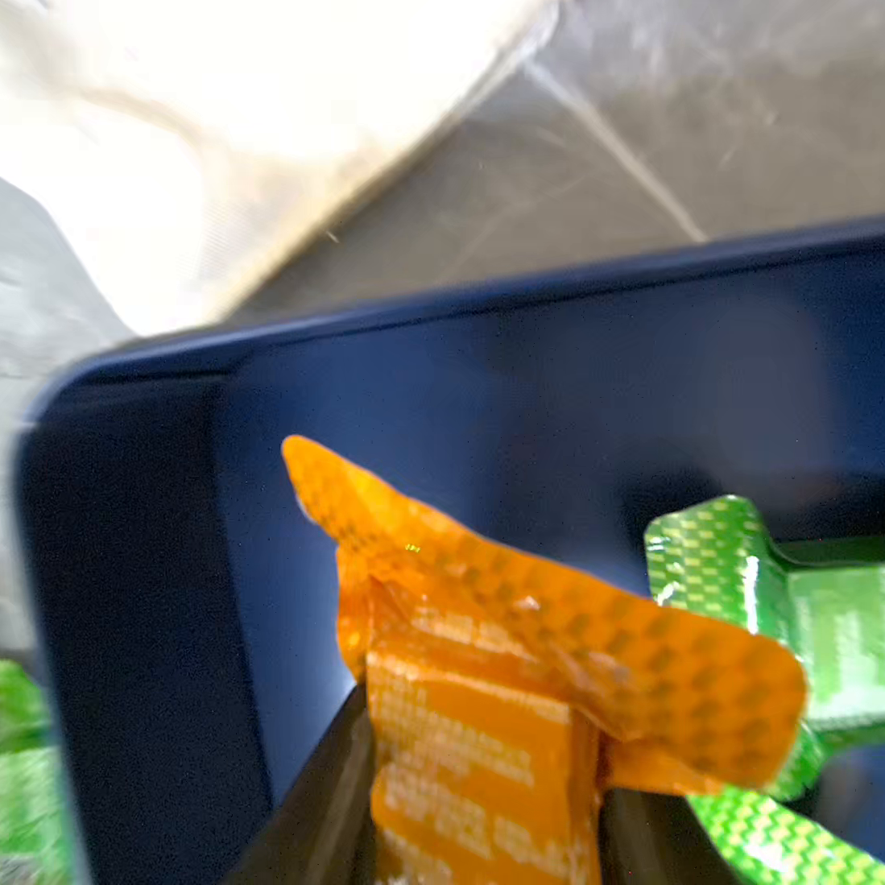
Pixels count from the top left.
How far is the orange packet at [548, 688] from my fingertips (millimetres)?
39
